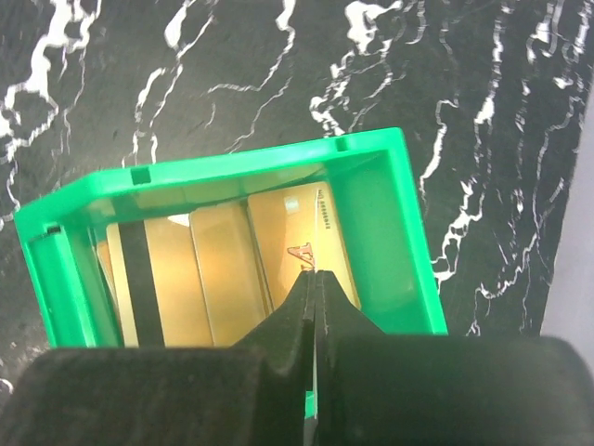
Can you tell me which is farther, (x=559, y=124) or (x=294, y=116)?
(x=559, y=124)

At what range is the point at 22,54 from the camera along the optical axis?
0.22 meters

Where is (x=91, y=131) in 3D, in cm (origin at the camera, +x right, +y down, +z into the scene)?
(-11.3, -5.1, 22.9)

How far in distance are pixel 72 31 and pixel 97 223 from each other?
112 millimetres

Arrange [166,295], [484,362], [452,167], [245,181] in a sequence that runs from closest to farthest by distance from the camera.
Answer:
[484,362], [245,181], [166,295], [452,167]

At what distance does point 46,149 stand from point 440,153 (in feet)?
0.85

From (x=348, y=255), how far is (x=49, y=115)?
0.19 m

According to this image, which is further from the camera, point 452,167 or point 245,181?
point 452,167

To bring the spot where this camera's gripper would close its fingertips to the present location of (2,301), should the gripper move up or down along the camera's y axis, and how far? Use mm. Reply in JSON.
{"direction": "down", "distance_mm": 21}

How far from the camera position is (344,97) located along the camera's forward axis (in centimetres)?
28.2

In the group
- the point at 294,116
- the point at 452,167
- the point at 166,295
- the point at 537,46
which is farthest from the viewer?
the point at 537,46

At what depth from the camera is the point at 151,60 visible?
0.24m

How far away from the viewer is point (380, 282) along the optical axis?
0.755 ft

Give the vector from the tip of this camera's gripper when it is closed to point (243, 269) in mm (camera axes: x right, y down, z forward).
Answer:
(-32, 8, 87)

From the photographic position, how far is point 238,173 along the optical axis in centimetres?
17.5

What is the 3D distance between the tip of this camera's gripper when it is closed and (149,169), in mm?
73

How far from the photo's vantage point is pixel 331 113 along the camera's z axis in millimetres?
278

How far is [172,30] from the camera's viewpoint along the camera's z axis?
0.812 ft

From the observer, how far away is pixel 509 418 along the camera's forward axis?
2.9 centimetres

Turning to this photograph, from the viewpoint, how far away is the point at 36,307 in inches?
8.46

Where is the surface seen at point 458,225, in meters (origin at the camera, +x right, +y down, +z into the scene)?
(0.125, 0.002, 0.305)

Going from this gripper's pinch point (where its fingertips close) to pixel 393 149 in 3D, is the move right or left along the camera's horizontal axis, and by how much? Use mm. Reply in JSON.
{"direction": "right", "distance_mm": 47}

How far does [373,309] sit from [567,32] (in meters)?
0.34

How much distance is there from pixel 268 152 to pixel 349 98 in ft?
0.42

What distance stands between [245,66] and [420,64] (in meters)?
0.14

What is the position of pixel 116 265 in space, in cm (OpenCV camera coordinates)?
(-9.5, 2.2, 21.7)

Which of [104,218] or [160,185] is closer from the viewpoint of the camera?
[160,185]
